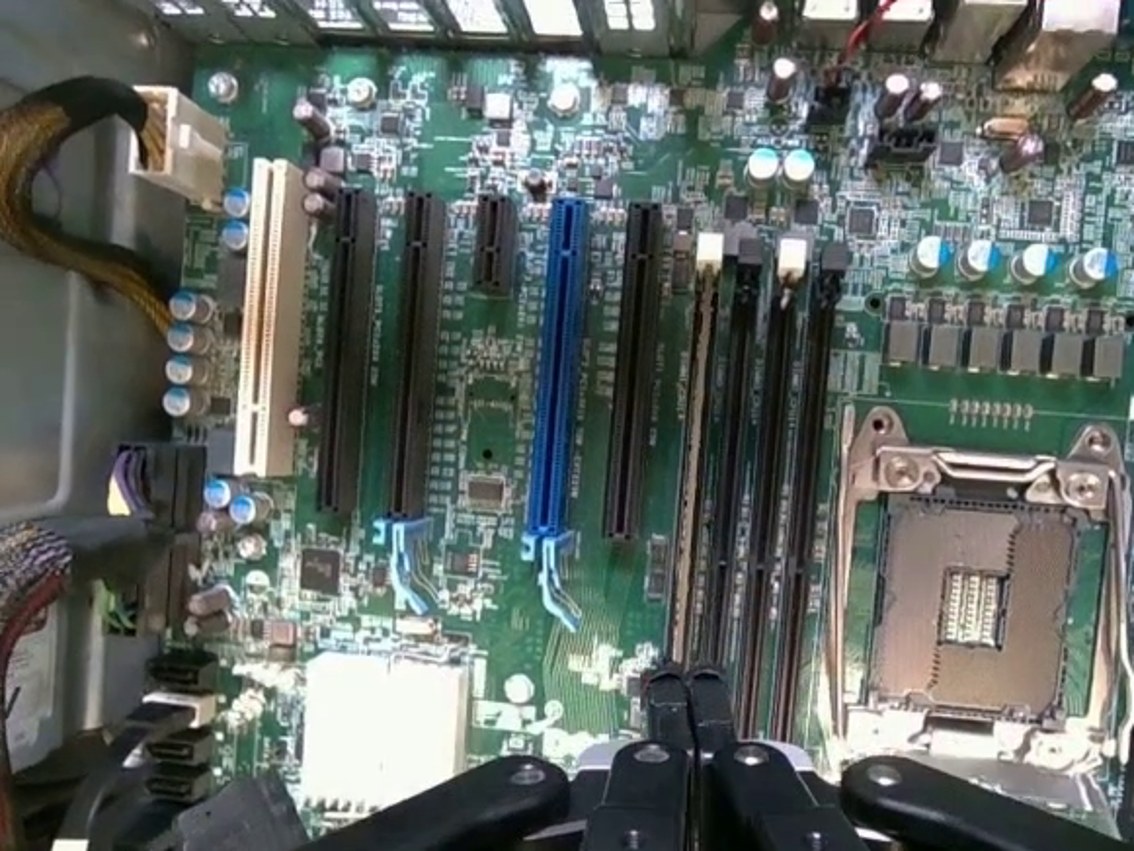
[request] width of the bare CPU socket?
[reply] about 4.8cm
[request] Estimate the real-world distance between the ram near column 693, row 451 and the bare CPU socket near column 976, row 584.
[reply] about 8.3cm
